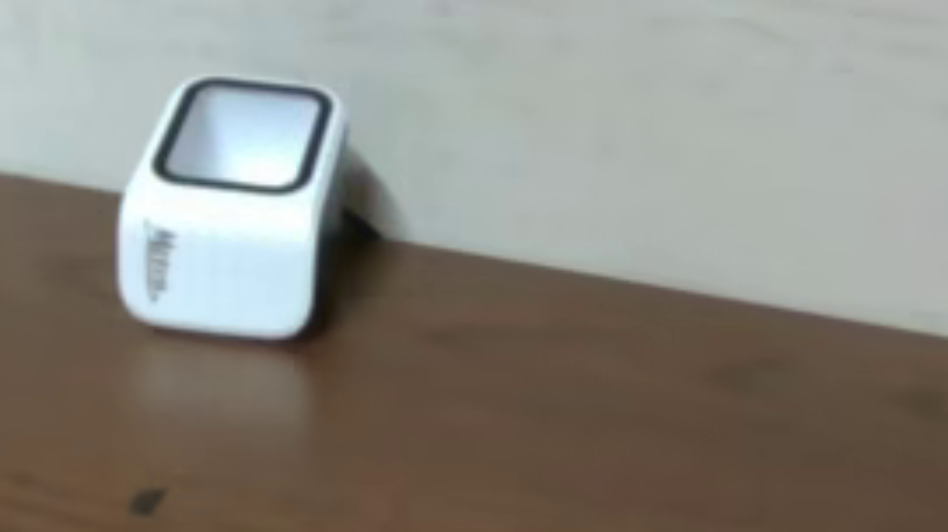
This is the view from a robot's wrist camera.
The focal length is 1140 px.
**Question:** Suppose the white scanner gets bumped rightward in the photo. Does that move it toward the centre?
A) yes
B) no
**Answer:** A

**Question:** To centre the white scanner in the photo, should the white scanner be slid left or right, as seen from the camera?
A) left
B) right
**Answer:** B

